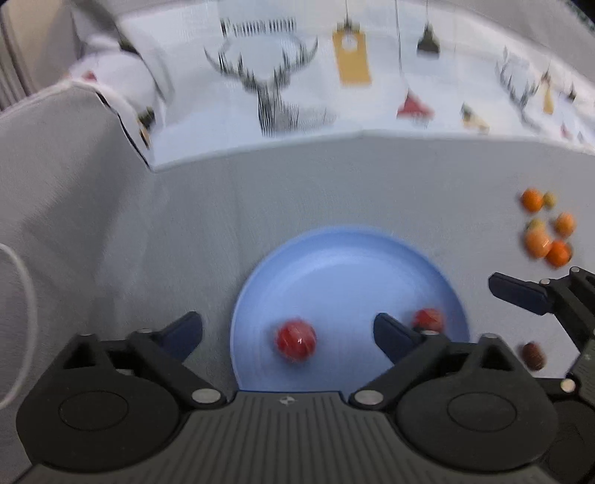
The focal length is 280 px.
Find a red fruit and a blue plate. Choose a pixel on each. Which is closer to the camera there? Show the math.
Red fruit: at (296, 337), depth ~ 19.4 cm
Blue plate: at (333, 278), depth ~ 24.1 cm
Comparison: 19.4 < 24.1
Answer: red fruit
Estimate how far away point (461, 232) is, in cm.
27.3
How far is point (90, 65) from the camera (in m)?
0.265
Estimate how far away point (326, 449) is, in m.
0.044
